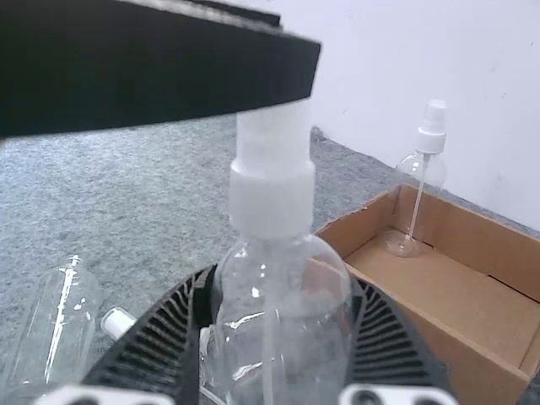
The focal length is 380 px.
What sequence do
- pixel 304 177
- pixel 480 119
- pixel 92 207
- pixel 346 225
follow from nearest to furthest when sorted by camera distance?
pixel 304 177 → pixel 346 225 → pixel 92 207 → pixel 480 119

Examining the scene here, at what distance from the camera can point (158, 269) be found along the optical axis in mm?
315

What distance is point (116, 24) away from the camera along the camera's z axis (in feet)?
0.149

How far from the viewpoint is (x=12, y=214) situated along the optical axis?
1.173 feet

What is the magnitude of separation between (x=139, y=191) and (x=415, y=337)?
0.370 m

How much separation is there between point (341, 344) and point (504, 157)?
1.345 feet

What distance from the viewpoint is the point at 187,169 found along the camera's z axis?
1.532 ft

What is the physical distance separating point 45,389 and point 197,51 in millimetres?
241

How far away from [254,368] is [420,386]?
47mm

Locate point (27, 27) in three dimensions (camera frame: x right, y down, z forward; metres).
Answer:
(-0.027, -0.019, 0.041)

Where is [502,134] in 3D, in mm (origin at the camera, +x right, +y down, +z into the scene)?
(250, -76, 426)

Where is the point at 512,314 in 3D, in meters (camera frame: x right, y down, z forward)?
(0.190, 0.090, 0.309)

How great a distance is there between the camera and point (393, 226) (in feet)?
1.274

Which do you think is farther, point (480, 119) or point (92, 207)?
point (480, 119)

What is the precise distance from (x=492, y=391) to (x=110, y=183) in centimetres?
39.1

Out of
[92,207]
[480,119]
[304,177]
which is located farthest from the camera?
[480,119]

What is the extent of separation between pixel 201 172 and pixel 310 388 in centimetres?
38.0

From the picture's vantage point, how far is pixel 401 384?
8.2 cm

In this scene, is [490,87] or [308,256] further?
[490,87]

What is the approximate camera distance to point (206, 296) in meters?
0.117

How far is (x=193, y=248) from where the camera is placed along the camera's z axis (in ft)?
1.121

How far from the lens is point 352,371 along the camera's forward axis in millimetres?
88

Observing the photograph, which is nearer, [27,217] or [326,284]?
[326,284]
